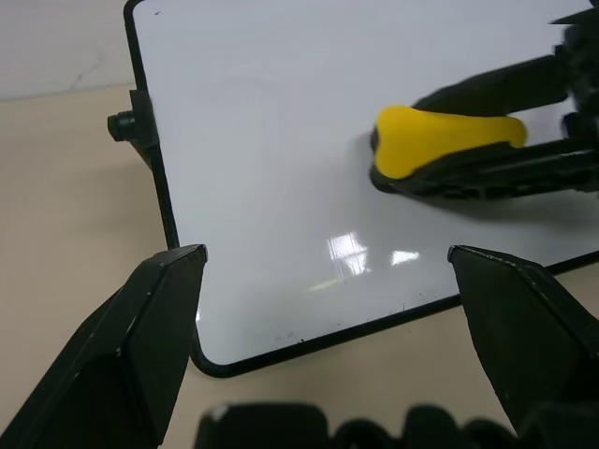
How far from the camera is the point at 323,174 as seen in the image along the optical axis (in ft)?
0.60

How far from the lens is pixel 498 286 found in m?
0.08

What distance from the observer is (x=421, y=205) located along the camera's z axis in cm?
18.4

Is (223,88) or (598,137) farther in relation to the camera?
(223,88)

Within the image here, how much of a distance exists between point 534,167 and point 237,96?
14.0 centimetres

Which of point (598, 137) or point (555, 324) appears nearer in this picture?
point (555, 324)

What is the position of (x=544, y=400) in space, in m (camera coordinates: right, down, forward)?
(0.045, 0.032, 0.067)

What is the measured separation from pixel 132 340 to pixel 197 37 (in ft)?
0.62

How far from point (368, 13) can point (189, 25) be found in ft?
0.35

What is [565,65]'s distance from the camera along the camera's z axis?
154 mm

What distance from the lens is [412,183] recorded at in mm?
163

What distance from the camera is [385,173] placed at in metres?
0.17

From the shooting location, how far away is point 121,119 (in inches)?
6.78

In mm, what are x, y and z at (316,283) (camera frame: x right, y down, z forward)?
(8, 26, 165)

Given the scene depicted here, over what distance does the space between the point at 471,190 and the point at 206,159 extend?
120 millimetres

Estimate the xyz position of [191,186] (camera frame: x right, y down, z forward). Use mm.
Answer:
(-50, -19, 174)

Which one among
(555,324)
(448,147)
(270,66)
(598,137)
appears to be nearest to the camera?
(555,324)

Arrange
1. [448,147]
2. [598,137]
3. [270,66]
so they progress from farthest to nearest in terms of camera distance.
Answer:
[270,66]
[448,147]
[598,137]

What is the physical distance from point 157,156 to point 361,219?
0.10 m

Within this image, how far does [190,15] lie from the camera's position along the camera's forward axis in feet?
0.67

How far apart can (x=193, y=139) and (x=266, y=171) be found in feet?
0.13

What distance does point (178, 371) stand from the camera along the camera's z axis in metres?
0.08
